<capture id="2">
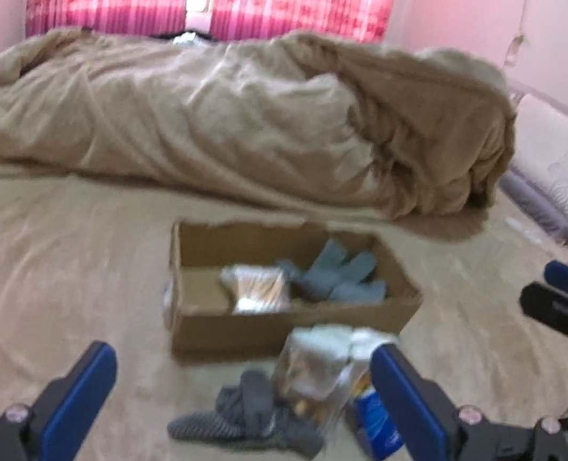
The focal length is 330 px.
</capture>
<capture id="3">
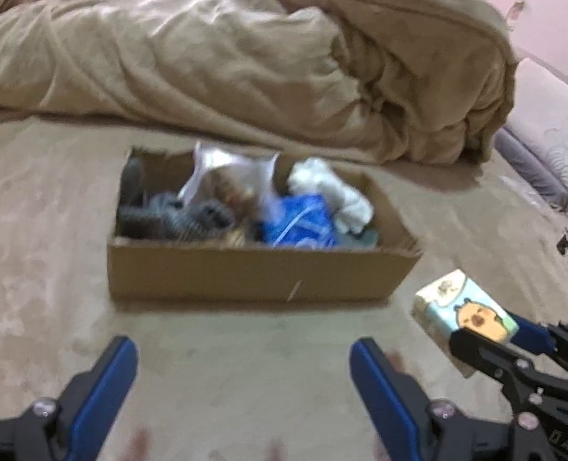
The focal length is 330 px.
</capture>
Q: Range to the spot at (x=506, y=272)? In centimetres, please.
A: The spot at (x=506, y=272) sits about 44.3 centimetres away.
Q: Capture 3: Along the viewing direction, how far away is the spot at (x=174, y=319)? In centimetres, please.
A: I'd estimate 23.0 centimetres.
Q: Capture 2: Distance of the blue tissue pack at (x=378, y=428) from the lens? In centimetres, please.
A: Roughly 23.9 centimetres.
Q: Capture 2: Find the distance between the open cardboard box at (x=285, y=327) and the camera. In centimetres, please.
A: Close to 26.9 centimetres.
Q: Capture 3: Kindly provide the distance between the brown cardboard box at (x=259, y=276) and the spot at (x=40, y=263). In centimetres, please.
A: Close to 18.9 centimetres.
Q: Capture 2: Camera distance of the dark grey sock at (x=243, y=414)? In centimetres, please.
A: Looks like 21.7 centimetres.
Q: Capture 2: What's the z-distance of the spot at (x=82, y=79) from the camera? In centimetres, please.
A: About 43.0 centimetres from the camera.
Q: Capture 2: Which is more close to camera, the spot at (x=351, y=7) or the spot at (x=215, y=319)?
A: Going with the spot at (x=215, y=319).
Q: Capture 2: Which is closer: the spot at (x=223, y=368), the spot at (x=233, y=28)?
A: The spot at (x=223, y=368) is closer to the camera.
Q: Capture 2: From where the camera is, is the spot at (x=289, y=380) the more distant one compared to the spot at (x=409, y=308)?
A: no
